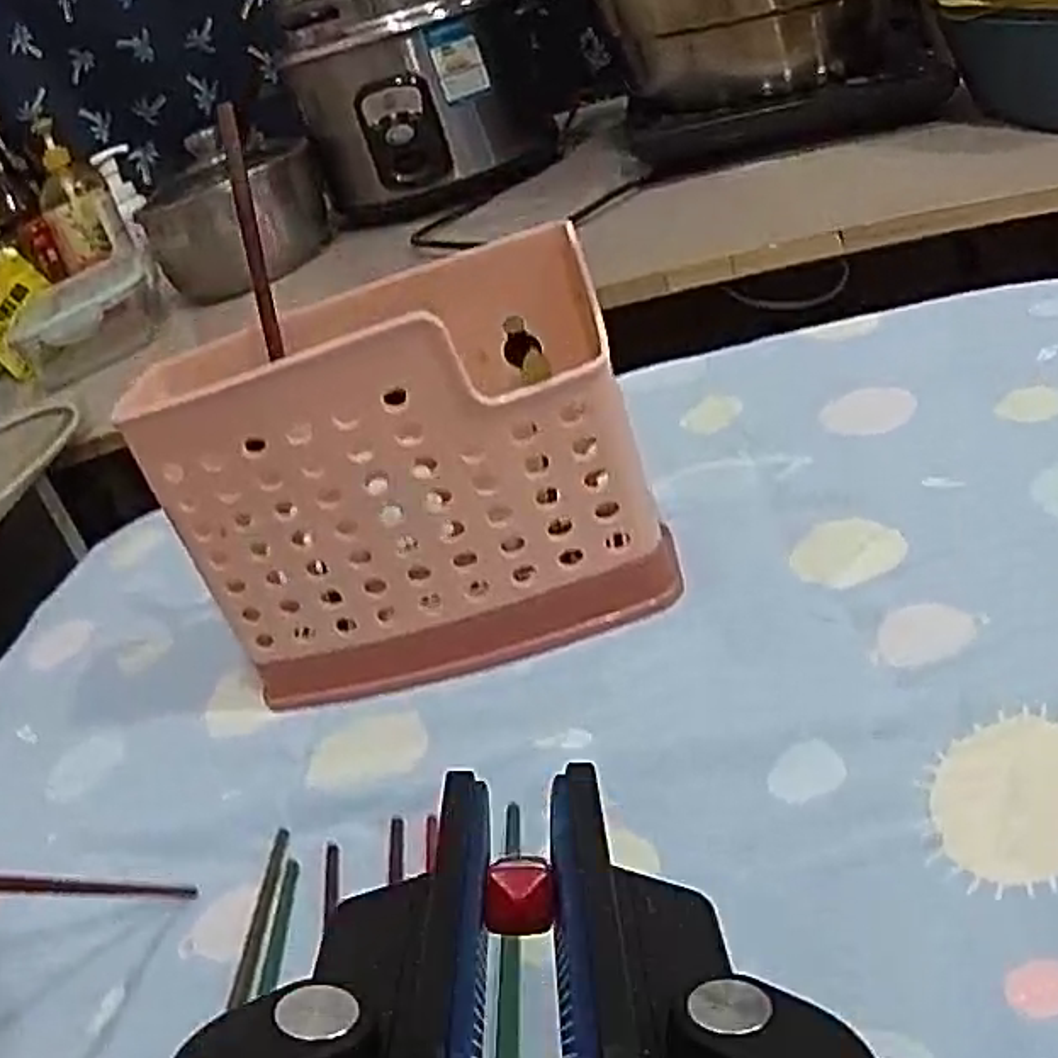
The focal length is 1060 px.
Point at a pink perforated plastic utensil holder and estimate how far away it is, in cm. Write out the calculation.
Pixel: (388, 505)
Edge pixels: (192, 555), (624, 410)
Size in pixels = sqrt((624 - 192)^2 + (555 - 410)^2) = 456 px
Actual size: about 17.8 cm
Depth = focal length * actual size / size in pixels = 1060 * 17.8 / 456 = 41.4 cm
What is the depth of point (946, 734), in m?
0.307
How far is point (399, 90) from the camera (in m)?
0.883
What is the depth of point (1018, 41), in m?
0.637
